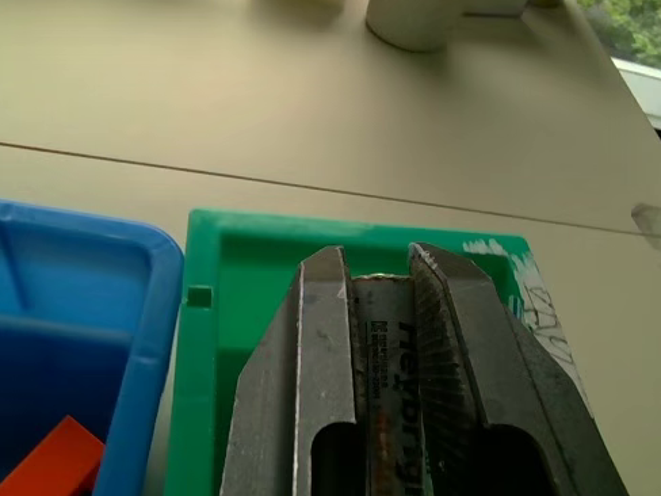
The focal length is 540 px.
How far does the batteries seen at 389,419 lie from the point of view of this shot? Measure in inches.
3.2
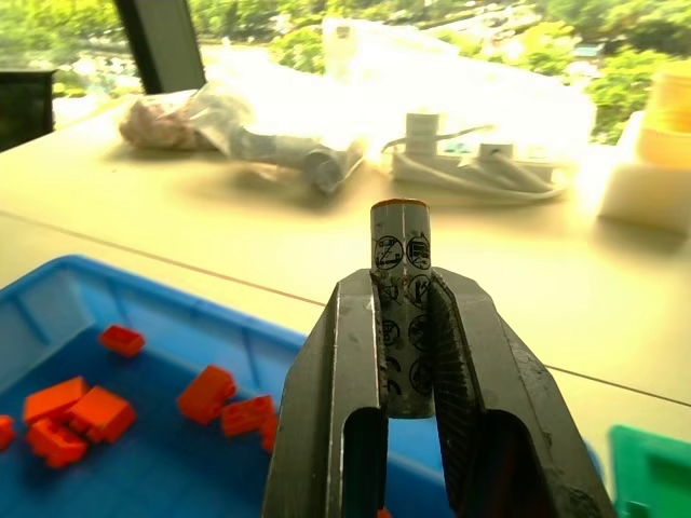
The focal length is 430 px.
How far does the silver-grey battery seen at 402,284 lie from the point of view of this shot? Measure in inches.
3.6
